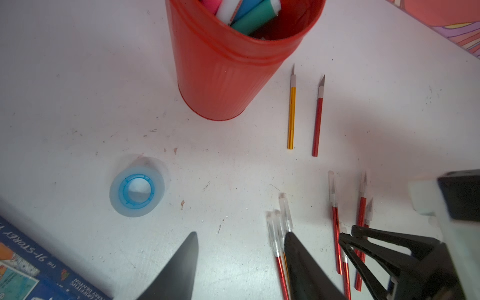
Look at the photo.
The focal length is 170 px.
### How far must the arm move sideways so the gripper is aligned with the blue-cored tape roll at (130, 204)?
left: 11.7 cm

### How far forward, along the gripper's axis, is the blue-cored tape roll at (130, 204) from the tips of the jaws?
7.2 cm

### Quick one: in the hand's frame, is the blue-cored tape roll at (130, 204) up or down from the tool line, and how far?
down: 4.4 cm

